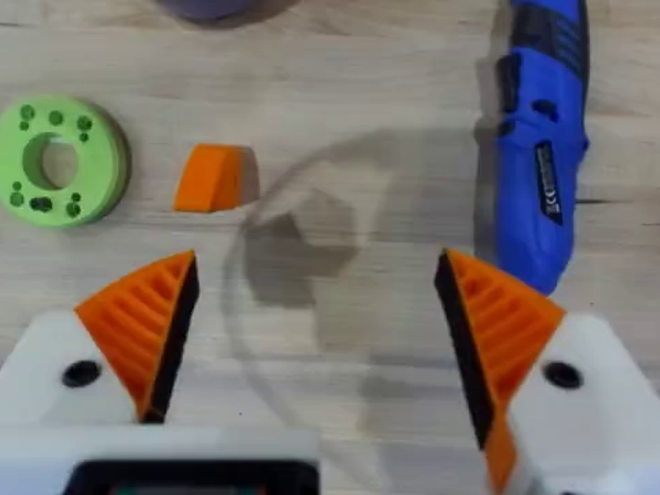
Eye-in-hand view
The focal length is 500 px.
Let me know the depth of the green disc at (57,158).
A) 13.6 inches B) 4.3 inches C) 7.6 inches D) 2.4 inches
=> A
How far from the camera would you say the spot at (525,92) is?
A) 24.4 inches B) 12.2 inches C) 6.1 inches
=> B
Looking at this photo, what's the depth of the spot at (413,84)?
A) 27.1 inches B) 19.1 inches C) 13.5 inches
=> C
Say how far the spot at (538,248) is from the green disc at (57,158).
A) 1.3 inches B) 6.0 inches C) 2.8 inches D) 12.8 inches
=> D
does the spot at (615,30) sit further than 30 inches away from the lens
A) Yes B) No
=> B
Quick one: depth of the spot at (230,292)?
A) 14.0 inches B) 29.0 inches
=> A
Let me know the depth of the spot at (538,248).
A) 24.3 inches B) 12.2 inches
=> B
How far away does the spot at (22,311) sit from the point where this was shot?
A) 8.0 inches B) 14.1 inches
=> B
